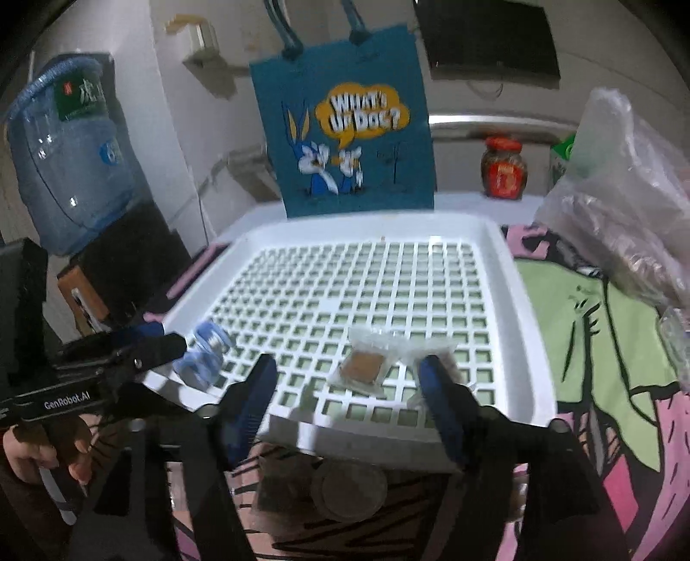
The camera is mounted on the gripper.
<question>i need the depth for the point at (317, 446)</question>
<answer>4.4 in</answer>
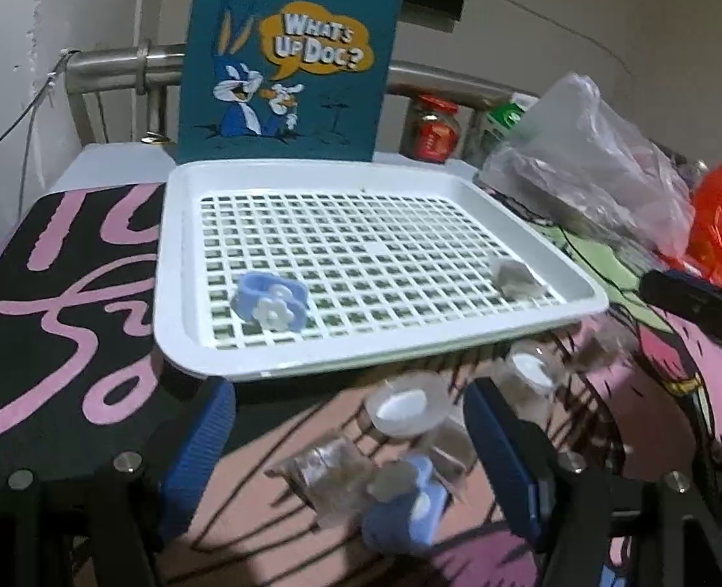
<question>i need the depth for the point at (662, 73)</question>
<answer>65.3 in</answer>
